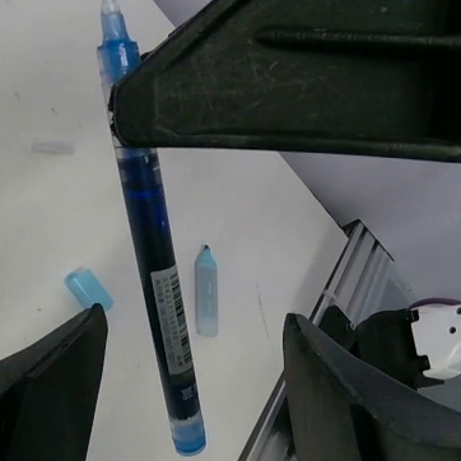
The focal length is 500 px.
<question>If you swept your gaze across the photo from one side edge to the other, which edge, left or right, should you start from to reach the light blue cap near (82, 282) as late as possible?
(a) right
(b) left</question>
<answer>a</answer>
<question>Suppose the light blue cap near (82, 282) and the dark blue pen near (119, 55) were shifted, keeping their distances from the camera, so it looked straight through both. Which would be at the back, the light blue cap near (82, 282) or the dark blue pen near (119, 55)?
(a) the dark blue pen
(b) the light blue cap</question>
<answer>b</answer>
